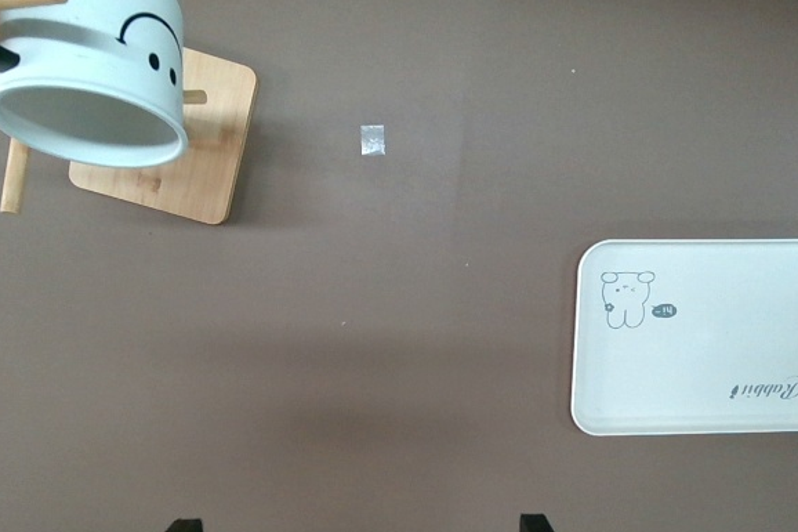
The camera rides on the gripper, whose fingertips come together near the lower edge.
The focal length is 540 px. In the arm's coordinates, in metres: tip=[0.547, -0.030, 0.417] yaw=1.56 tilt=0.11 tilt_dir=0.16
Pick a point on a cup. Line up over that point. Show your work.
Cup: at (123, 96)
Where the gripper would land: (382, 309)
Gap right in the picture ≈ -0.121 m
Gap up in the picture ≈ 0.156 m
Picture right, in the arm's axes = (cos(yaw), sin(yaw)) = (cos(1.56), sin(1.56)) = (0.011, 1.000)
Picture up, in the arm's axes = (-sin(yaw), cos(yaw)) = (-1.000, 0.011)
Move = gap right * picture right + gap up * picture up = -0.121 * (0.011, 1.000) + 0.156 * (-1.000, 0.011) = (-0.157, -0.119) m
Target = tip + move = (0.547, -0.030) + (-0.157, -0.119) = (0.390, -0.149) m
Distance to move = sqrt((-0.157)^2 + (-0.119)^2) = 0.197 m
Lined up to begin with (within 0.02 m)? 0.197 >= 0.02, so no
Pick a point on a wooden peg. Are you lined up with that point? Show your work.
Wooden peg: at (18, 154)
Where the gripper would land: (382, 309)
Gap right in the picture ≈ -0.208 m
Gap up in the picture ≈ 0.136 m
Picture right, in the arm's axes = (cos(yaw), sin(yaw)) = (cos(1.56), sin(1.56)) = (0.011, 1.000)
Picture up, in the arm's axes = (-sin(yaw), cos(yaw)) = (-1.000, 0.011)
Move = gap right * picture right + gap up * picture up = -0.208 * (0.011, 1.000) + 0.136 * (-1.000, 0.011) = (-0.138, -0.207) m
Target = tip + move = (0.547, -0.030) + (-0.138, -0.207) = (0.409, -0.237) m
Distance to move = sqrt((-0.138)^2 + (-0.207)^2) = 0.249 m
Lined up (within 0.02 m)? 0.249 >= 0.02, so no
